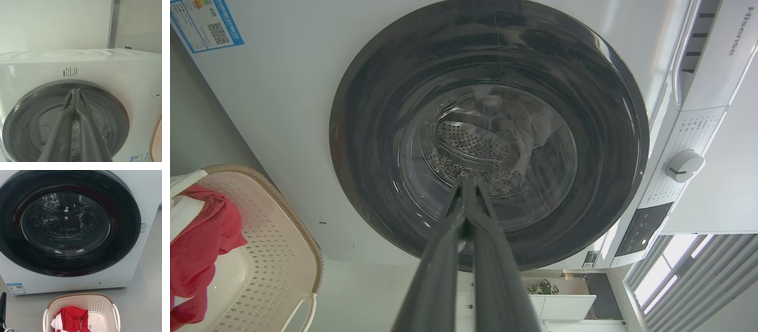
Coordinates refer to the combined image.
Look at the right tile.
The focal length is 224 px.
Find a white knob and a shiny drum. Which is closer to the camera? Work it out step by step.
White knob: pixel (684, 165), depth ≈ 34.9 cm
Shiny drum: pixel (473, 145), depth ≈ 41.2 cm
Depths: 34.9 < 41.2
Closer to the camera: white knob
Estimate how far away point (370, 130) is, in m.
0.339
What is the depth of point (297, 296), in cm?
41.2
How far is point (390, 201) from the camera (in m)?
0.415
